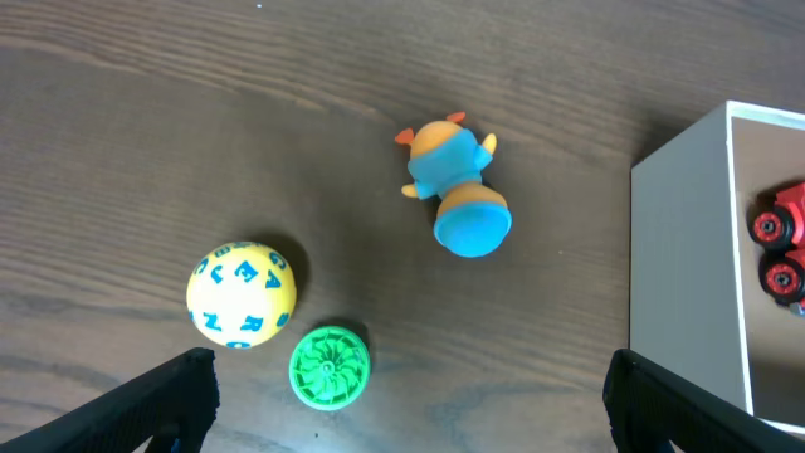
### Which direction, right or left, takes the gripper closer to the green disc?
left

### Which vertical direction in the frame gets the green disc over to the yellow lettered ball?
up

### State which side of the image the yellow lettered ball should be moved toward to align with the gripper.
right

